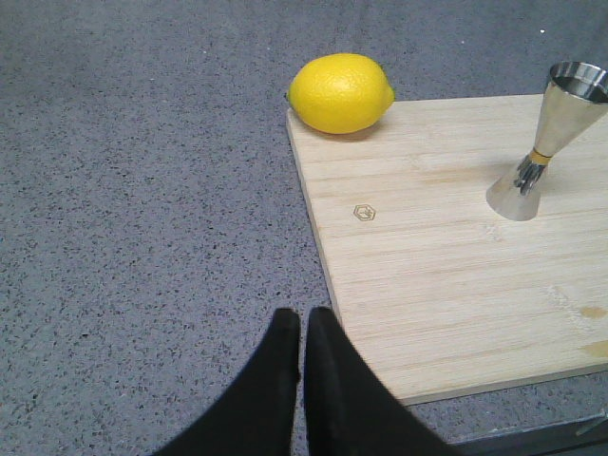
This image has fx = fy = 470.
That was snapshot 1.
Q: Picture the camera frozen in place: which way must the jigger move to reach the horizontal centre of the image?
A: Left
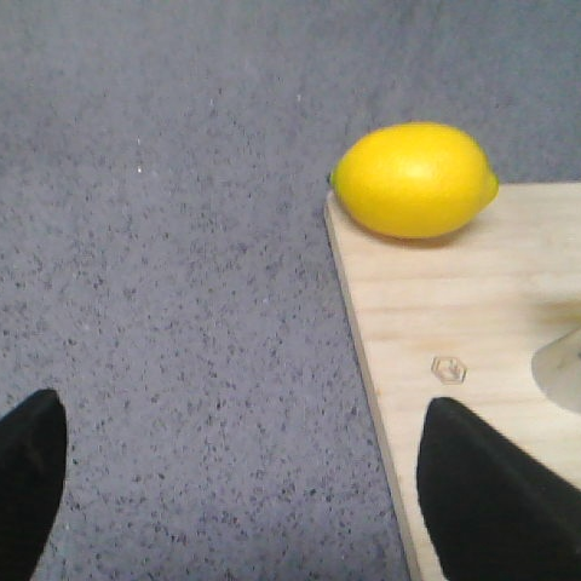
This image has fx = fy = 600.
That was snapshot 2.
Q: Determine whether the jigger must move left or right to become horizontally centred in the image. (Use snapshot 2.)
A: Left
